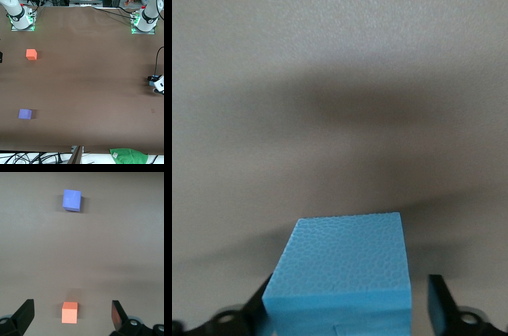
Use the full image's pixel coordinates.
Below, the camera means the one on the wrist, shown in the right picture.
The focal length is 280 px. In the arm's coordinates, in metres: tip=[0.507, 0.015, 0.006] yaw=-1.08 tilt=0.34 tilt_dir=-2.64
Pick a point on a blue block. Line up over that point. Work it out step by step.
Blue block: at (340, 279)
Spot straight below the gripper: (358, 263)
Error right in the image: about -0.004 m
Error up in the image: about 0.037 m, ignoring height (the point only appears below the landing spot because of the viewpoint)
Image right, in the arm's axes = (cos(yaw), sin(yaw)) = (cos(-1.08), sin(-1.08)) = (0.471, -0.882)
Image up, in the arm's axes = (-sin(yaw), cos(yaw)) = (0.882, 0.471)
Move = error right * image right + error up * image up = -0.004 * (0.471, -0.882) + 0.037 * (0.882, 0.471) = (0.031, 0.021) m
Goal = tip + move = (0.507, 0.015) + (0.031, 0.021) = (0.538, 0.036) m
Length of the move = sqrt(0.031^2 + 0.021^2) = 0.037 m
Already lined up (within 0.02 m)? 0.037 >= 0.02, so no
